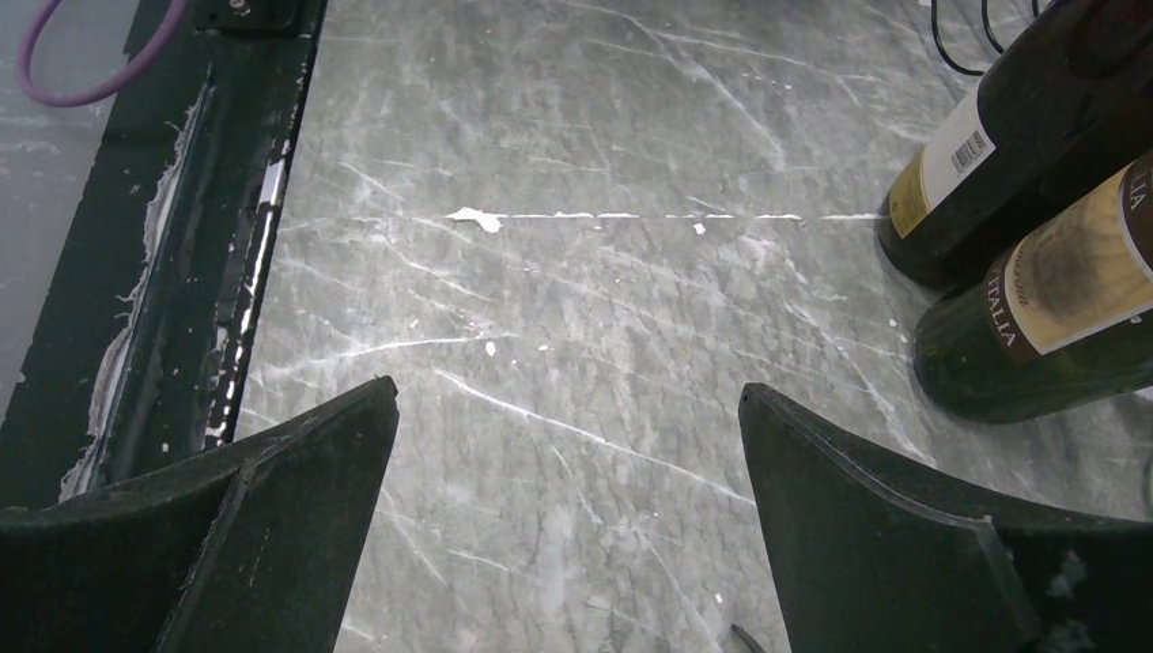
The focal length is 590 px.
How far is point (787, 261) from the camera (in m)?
0.348
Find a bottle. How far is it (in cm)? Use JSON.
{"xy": [1035, 346], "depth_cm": 23.7}
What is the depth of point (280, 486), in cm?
9.5
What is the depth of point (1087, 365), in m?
0.225
